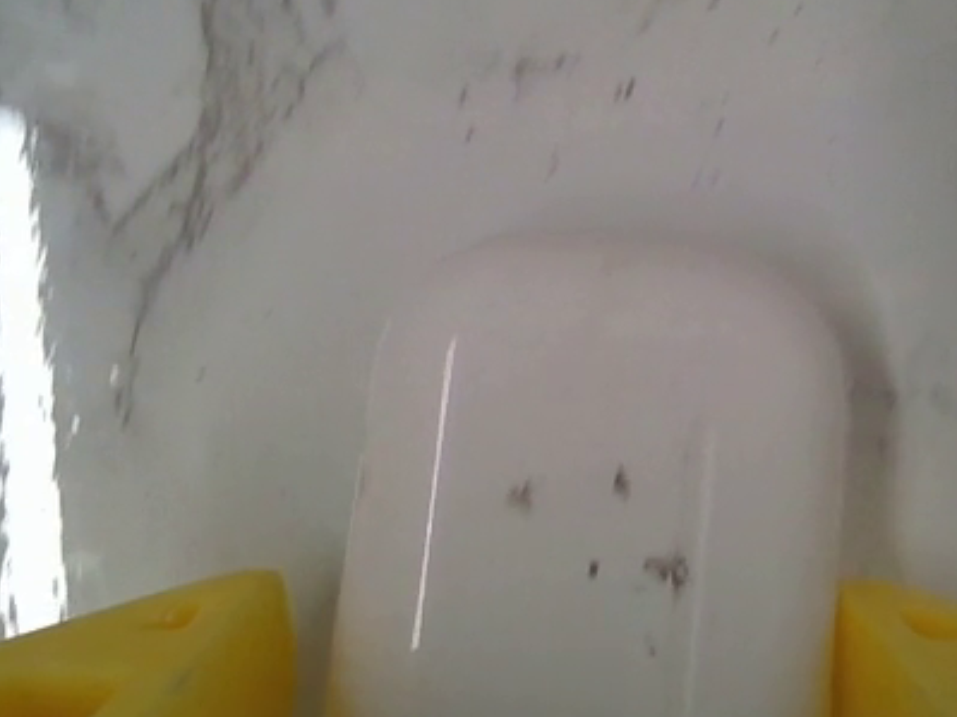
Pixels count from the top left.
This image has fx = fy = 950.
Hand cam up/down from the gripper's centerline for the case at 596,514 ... up
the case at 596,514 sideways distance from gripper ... right 0.004 metres
